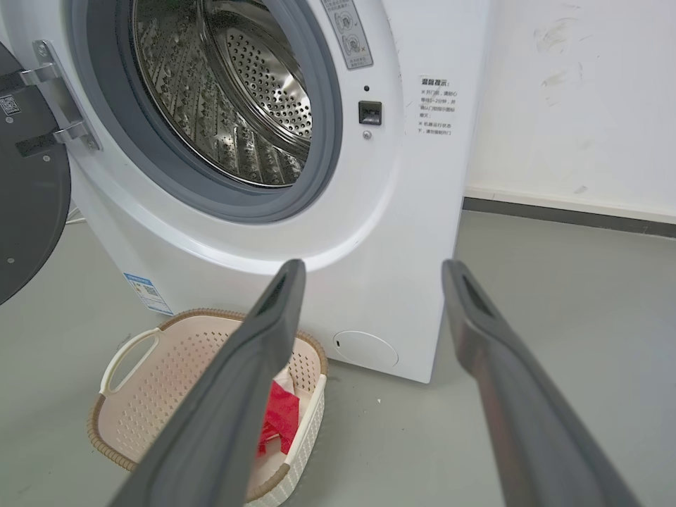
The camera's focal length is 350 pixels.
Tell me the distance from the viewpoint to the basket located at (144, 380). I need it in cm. 56.4 cm.
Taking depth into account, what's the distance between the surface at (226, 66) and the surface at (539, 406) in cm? 89.3 cm.
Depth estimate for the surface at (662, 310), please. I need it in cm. 66.5 cm.
